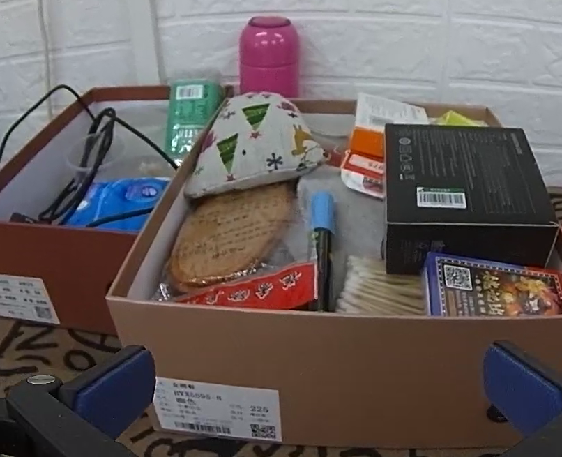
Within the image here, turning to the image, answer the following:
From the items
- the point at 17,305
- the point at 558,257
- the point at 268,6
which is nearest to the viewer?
the point at 558,257

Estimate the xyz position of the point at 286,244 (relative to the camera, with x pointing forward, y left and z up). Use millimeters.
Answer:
(352, -4, -11)

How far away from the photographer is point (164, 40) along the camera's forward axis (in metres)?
0.566

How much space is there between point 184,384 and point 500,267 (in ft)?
0.641

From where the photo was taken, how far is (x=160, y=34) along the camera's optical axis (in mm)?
563

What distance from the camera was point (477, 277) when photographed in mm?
276

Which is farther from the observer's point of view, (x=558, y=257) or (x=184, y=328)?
(x=558, y=257)

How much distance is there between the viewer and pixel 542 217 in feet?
0.880

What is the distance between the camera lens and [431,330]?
0.240 metres

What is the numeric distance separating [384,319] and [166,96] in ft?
1.427

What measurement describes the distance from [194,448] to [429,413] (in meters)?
0.149

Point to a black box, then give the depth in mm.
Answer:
[467,196], 285 mm

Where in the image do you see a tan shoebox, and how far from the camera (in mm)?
[356, 370], 262 mm

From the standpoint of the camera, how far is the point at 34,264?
373 millimetres

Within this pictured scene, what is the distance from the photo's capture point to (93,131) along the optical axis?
0.519 meters

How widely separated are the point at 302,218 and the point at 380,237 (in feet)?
0.190

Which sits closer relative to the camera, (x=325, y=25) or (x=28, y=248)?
(x=28, y=248)

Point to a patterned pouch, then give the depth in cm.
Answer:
(258, 143), 38.7 cm

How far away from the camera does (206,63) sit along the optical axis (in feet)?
1.891

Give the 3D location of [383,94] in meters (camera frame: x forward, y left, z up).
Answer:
(0.568, -0.114, 0.152)

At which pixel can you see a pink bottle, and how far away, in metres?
[269,56], 0.500 metres
